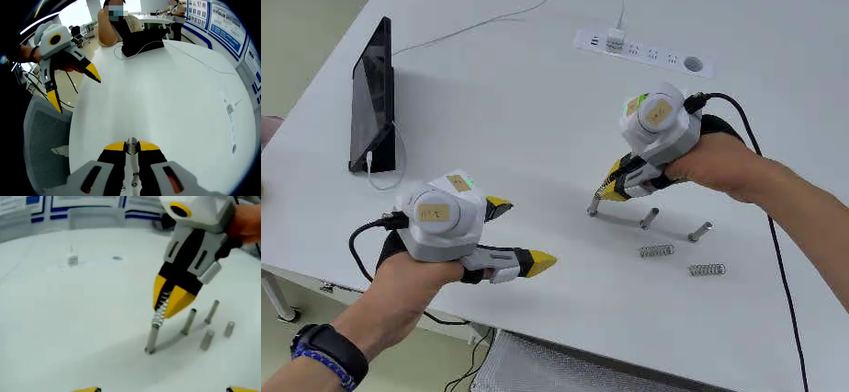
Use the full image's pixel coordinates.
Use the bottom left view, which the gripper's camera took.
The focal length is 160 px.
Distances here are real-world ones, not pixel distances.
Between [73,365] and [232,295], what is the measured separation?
51.4 cm

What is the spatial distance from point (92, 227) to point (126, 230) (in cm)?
24.1

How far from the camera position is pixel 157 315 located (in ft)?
0.725

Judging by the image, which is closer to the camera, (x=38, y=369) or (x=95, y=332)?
(x=38, y=369)

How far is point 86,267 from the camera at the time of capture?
1.659 feet

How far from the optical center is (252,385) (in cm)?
19.5

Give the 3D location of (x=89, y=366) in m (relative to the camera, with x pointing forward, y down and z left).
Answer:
(0.222, 0.104, 0.064)

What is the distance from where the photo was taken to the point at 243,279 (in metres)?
0.648

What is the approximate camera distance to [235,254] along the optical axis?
1.162 metres

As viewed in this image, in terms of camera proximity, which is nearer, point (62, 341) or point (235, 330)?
point (62, 341)

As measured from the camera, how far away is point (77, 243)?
725mm

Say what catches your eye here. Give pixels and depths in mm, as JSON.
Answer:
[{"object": "spring", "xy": [158, 314], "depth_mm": 219}]

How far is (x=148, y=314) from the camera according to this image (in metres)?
0.343

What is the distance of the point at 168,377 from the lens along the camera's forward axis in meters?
0.216

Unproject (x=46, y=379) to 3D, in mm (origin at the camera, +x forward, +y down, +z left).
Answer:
(191, 115, 127)

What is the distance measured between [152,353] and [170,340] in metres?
0.048

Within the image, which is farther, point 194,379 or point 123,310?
point 123,310

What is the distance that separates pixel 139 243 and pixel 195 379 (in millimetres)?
735
